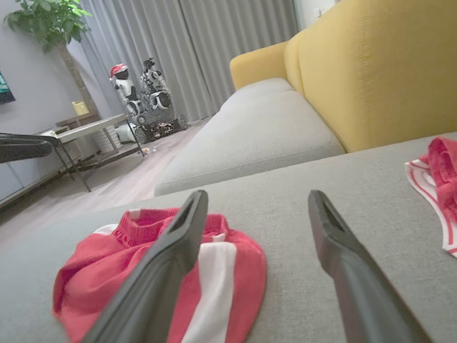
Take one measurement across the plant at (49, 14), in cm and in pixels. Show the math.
True size: about 72.4 cm
Edges: (10, 27), (78, 5)
Apparent size = sqrt((78 - 10)^2 + (27 - 5)^2) = 71 px
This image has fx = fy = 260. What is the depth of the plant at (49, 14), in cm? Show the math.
Depth = focal length * true size / apparent size = 260 * 72.4 / 71 = 265.1 cm
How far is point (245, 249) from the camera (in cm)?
23.5
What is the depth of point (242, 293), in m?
0.215
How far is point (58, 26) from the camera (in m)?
2.736
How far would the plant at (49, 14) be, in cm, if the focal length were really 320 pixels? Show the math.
Depth = focal length * true size / apparent size = 320 * 72.4 / 71 = 326.3 cm
